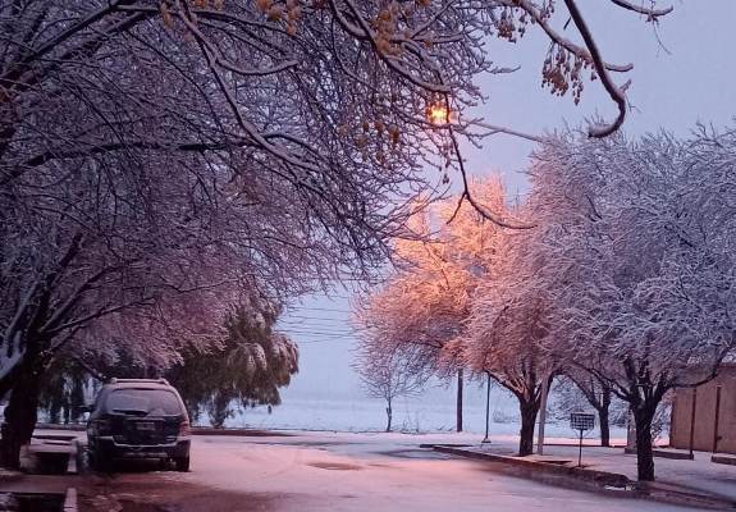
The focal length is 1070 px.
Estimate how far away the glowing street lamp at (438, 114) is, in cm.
741.0
